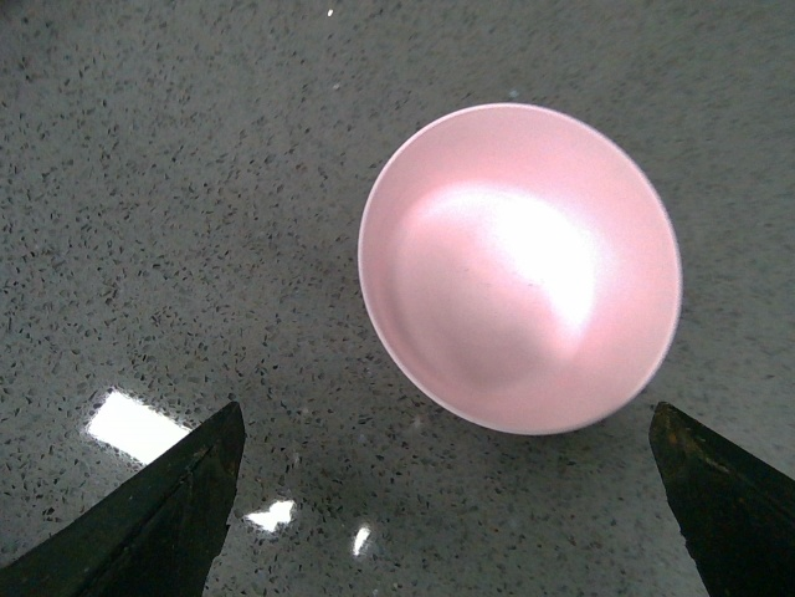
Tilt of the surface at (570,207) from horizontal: 66 deg
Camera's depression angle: 75 deg
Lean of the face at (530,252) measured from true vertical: 86 deg
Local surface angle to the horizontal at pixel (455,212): 32 deg
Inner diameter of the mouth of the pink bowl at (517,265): 114 millimetres
